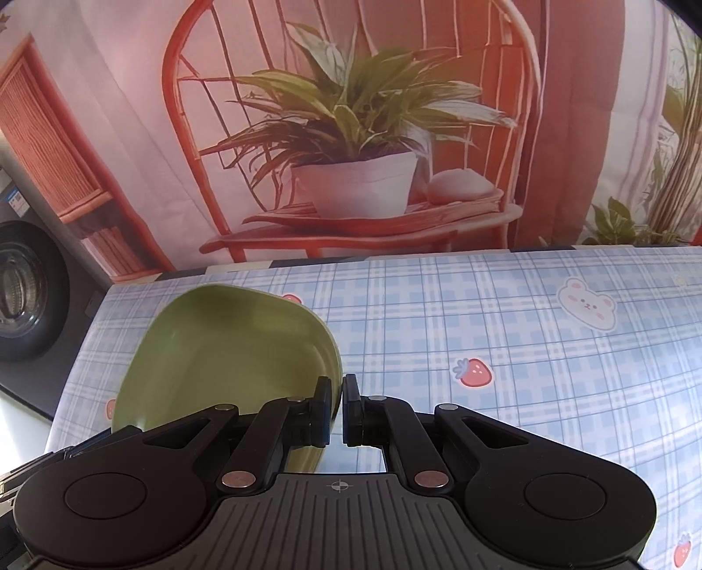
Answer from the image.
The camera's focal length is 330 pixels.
How far does the camera sit from the spot at pixel x=417, y=217?
=> Around 39.5 centimeters
How far off is the spot at pixel x=400, y=427 from whoever took this picture?
=> Around 8.1 centimeters
depth of the spot at pixel x=316, y=279
=> Around 33.3 centimeters
The spot at pixel x=463, y=153 or the spot at pixel x=431, y=348, which one's closer?
=> The spot at pixel x=431, y=348
Find the distance between the spot at pixel x=67, y=255 and the camera.
=> Around 95.4 centimeters
how far apart the spot at pixel x=400, y=427 and the spot at pixel x=463, y=153
=> Around 34.3 centimeters
what depth is the spot at pixel x=546, y=292 at
=> Around 25.9 centimeters
Using depth, how far is the spot at pixel x=417, y=217 from the spot at pixel x=546, y=292?
=> Around 19.2 centimeters
